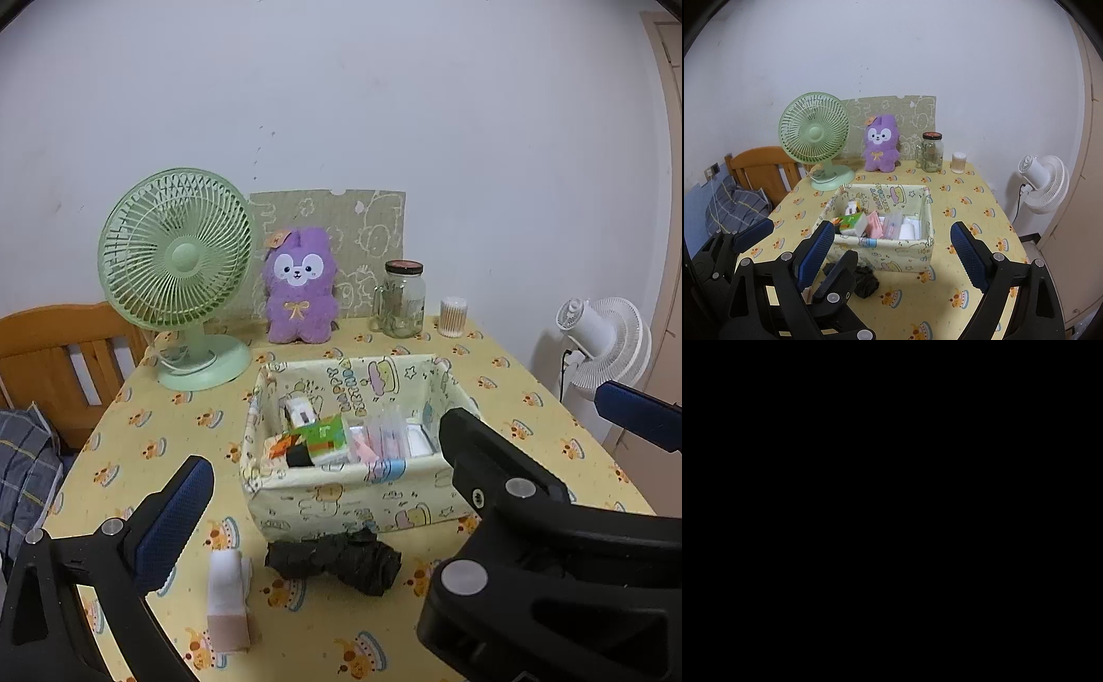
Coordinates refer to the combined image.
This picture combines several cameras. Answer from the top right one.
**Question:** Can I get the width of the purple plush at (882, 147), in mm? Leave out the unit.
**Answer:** 130

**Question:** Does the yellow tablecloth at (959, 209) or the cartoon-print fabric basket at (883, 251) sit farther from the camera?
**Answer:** yellow tablecloth

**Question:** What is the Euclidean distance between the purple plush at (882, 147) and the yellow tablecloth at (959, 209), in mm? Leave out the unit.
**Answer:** 346

